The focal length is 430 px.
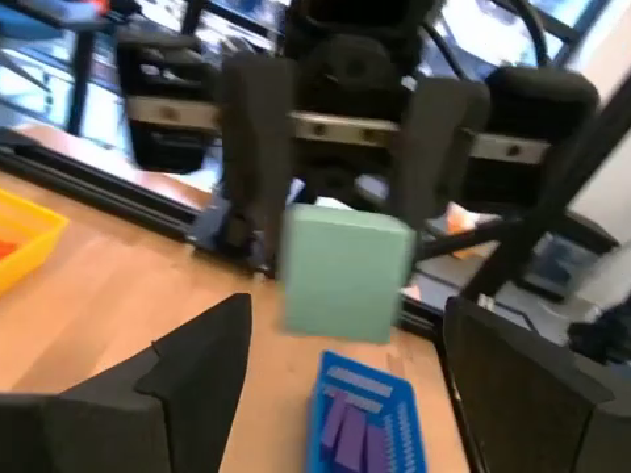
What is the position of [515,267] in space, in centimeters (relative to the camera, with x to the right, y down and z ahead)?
(28.9, 4.5, 61.4)

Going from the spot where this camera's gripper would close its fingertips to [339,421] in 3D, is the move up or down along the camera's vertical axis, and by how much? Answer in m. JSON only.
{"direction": "down", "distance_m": 0.181}

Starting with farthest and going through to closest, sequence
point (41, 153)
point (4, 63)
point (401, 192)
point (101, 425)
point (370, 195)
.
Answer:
point (4, 63) > point (41, 153) > point (370, 195) > point (401, 192) > point (101, 425)

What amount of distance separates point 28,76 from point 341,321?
3403mm

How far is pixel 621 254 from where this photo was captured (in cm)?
332.2

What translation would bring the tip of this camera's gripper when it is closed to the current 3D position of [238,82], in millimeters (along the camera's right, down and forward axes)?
(-36, -75, 42)

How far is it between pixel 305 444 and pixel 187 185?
0.483 metres

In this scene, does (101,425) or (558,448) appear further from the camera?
(558,448)

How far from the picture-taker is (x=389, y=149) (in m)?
0.184

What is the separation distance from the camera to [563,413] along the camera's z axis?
63 mm

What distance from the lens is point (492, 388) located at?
0.082m

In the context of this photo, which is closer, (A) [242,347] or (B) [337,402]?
(A) [242,347]

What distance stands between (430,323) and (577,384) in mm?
667

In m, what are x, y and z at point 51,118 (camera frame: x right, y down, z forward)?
(-1.624, -0.725, 2.584)

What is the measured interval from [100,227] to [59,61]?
10.454ft

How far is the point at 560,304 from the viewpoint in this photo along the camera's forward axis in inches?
136.91

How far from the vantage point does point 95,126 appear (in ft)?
8.540

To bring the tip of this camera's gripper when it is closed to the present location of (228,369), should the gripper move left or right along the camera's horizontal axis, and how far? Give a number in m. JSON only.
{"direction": "left", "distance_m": 0.026}

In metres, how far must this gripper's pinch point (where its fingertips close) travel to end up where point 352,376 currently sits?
0.402

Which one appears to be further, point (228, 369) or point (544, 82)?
point (544, 82)

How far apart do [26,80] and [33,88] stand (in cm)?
5.8

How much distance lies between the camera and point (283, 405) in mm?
464

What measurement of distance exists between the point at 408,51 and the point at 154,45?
105 mm

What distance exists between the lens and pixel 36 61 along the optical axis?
9.640 ft

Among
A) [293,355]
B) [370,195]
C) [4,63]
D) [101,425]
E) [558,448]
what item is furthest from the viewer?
[4,63]

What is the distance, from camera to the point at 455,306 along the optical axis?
3.86 inches

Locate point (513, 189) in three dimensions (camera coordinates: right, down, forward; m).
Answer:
(0.090, -0.021, 0.193)
